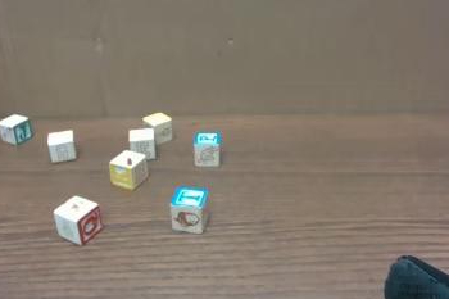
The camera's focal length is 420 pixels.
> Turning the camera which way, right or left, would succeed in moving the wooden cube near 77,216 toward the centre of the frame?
Left.
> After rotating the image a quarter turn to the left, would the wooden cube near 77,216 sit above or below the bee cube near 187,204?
Below.
